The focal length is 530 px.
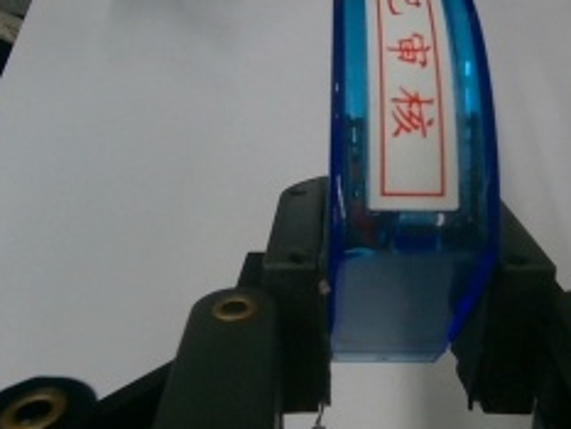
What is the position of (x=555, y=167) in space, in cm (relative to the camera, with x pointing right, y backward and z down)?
(11.6, -21.9, -2.0)

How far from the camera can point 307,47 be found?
262 mm

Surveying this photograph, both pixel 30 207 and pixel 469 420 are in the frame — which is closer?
pixel 469 420

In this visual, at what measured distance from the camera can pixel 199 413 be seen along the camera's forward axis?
55 millimetres

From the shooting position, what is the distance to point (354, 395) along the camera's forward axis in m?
0.184

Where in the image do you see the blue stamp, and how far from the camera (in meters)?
(412,148), 0.068 meters

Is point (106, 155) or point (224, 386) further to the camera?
point (106, 155)

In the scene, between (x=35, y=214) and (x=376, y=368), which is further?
(x=35, y=214)

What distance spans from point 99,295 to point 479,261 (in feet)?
0.563

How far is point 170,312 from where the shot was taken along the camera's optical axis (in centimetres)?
20.4

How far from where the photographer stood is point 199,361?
6.3 centimetres

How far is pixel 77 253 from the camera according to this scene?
219 millimetres

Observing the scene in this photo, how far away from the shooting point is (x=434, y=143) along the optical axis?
0.068 meters

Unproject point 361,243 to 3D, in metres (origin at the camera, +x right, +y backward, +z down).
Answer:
(0.010, -0.069, 0.004)

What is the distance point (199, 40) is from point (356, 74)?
0.710ft

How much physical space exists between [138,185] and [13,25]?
223 mm

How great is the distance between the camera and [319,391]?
0.082m
